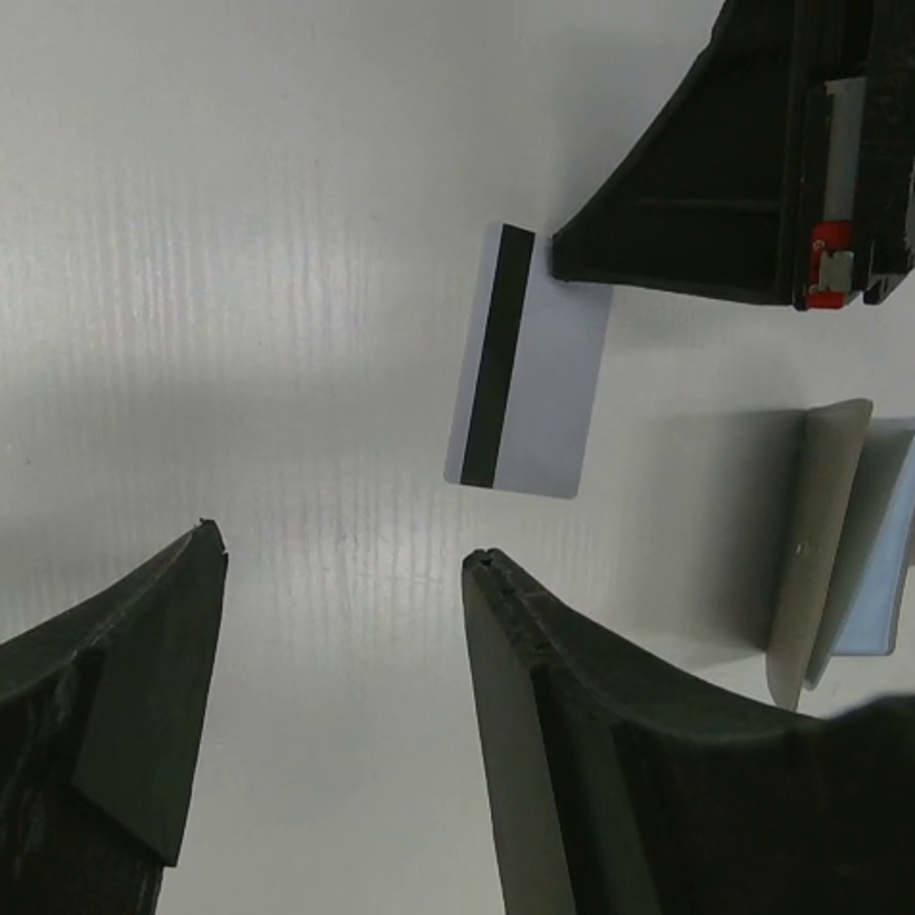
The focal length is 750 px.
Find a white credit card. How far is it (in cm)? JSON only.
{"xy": [532, 363], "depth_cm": 25.3}
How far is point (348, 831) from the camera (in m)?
0.246
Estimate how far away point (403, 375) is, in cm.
23.5
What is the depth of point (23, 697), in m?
0.075
